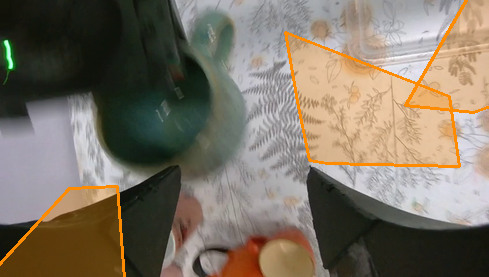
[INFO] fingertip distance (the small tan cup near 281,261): 182 mm
